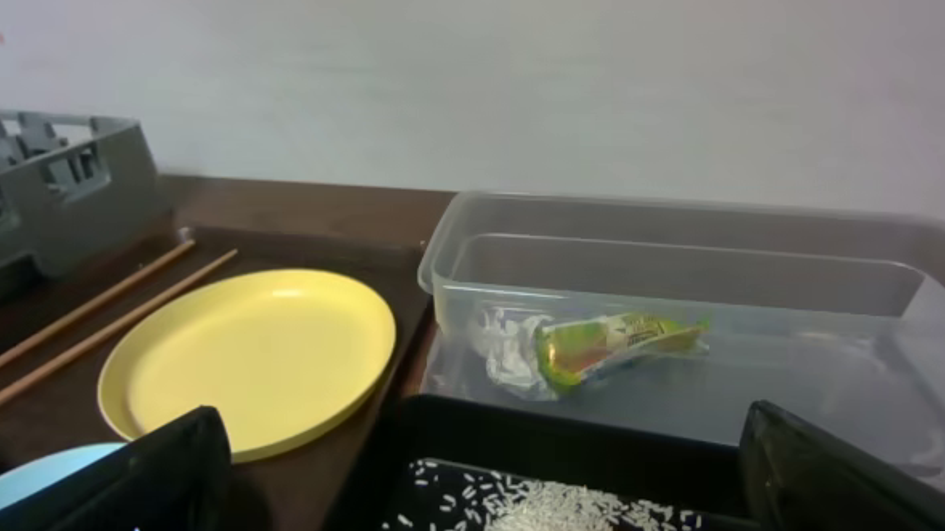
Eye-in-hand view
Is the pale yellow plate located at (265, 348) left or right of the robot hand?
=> left
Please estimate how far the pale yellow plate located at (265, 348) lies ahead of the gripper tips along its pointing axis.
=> 23.5 centimeters
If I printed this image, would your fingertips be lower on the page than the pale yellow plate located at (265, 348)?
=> yes
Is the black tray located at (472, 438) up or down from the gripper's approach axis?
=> down
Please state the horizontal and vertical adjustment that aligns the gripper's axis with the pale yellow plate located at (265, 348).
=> left 14.8 centimeters and down 13.8 centimeters
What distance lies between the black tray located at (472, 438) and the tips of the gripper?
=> 19.3 centimeters
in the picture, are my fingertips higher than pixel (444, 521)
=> yes
